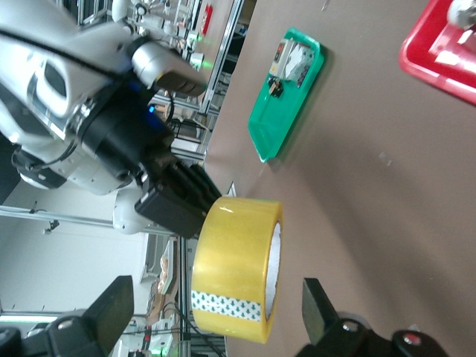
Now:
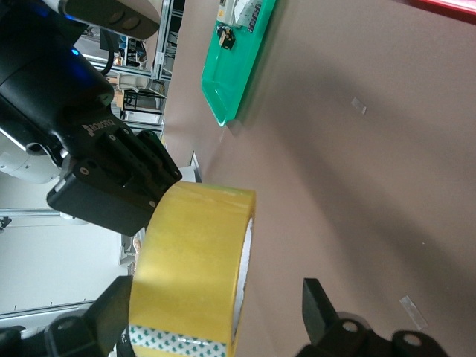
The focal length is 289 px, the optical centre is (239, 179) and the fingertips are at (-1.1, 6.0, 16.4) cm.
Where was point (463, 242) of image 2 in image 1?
[466, 280]
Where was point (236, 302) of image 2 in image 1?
[268, 286]
